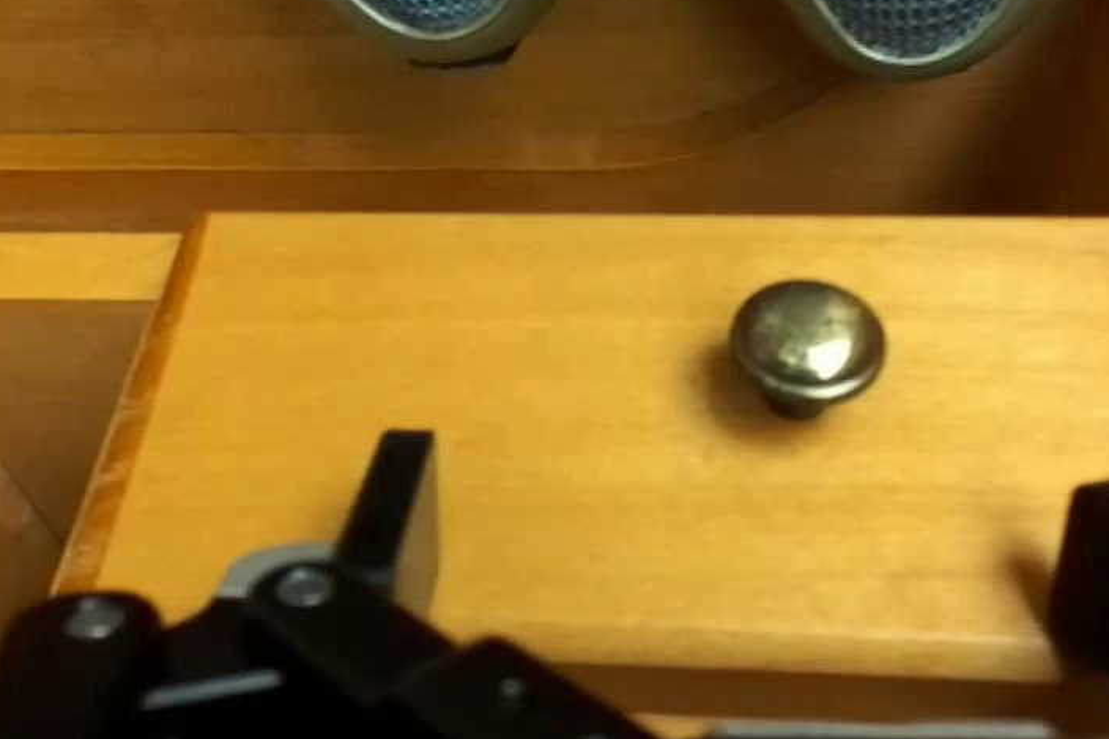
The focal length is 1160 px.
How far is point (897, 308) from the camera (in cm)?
18.7
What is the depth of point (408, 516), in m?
0.13
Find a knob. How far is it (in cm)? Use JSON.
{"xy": [804, 328], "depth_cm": 16.4}
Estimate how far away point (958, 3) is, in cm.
27.5
